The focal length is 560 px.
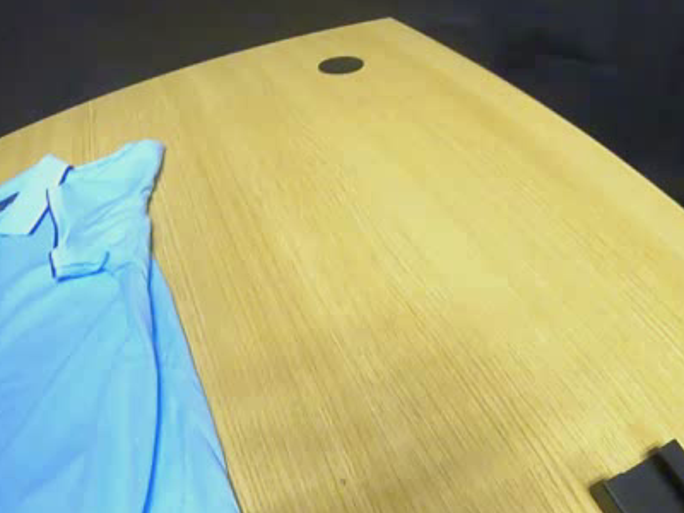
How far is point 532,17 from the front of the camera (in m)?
0.676

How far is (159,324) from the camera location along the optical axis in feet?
1.116

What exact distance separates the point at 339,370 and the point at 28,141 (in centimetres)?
54.2

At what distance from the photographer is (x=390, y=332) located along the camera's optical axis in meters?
0.320

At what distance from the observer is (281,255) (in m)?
0.380

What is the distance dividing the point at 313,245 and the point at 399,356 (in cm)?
11.9

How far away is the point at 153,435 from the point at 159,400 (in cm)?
2.6

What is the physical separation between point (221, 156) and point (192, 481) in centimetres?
33.6

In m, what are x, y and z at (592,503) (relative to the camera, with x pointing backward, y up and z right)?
(-0.225, -0.135, 0.127)

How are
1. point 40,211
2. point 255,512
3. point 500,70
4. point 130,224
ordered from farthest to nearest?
point 500,70, point 40,211, point 130,224, point 255,512

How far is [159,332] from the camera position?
1.098ft

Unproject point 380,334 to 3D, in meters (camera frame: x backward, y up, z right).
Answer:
(-0.319, -0.052, 0.023)

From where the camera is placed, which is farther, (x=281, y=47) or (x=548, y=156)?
(x=281, y=47)

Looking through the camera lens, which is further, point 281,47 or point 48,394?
point 281,47

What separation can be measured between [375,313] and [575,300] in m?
0.127

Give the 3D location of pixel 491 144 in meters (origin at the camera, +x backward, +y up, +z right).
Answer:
(-0.455, 0.112, 0.130)

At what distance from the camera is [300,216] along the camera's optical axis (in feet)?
1.341

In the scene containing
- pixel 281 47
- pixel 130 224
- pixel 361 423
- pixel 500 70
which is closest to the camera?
pixel 361 423

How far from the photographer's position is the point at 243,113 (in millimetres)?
546

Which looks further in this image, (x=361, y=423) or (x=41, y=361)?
(x=41, y=361)

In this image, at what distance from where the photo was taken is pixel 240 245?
1.289 ft

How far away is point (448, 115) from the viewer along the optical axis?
497 millimetres

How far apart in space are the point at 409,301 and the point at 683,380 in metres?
0.179
